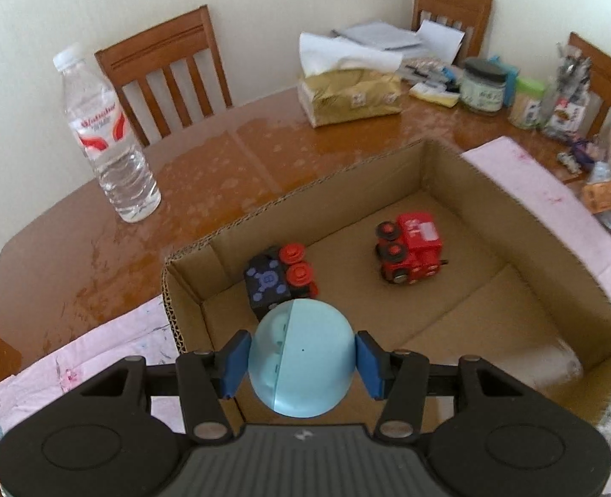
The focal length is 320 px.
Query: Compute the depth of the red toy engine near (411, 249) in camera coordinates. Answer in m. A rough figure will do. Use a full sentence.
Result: From the lens, the red toy engine near (411, 249) is about 0.22 metres away.
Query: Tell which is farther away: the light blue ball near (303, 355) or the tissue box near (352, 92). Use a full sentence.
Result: In this photo, of the light blue ball near (303, 355) and the tissue box near (352, 92), the more distant one is the tissue box.
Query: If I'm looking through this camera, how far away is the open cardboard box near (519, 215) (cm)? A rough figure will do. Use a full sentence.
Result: The depth of the open cardboard box near (519, 215) is 20 centimetres.
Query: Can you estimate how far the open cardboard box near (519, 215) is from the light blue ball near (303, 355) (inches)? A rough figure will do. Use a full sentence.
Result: A straight line from the light blue ball near (303, 355) to the open cardboard box near (519, 215) would be 8 inches long.
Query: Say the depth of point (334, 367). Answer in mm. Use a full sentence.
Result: In this image, the depth of point (334, 367) is roughly 127 millimetres.
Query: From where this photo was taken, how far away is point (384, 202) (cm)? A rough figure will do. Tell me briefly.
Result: Measured from the camera, point (384, 202) is 28 centimetres away.
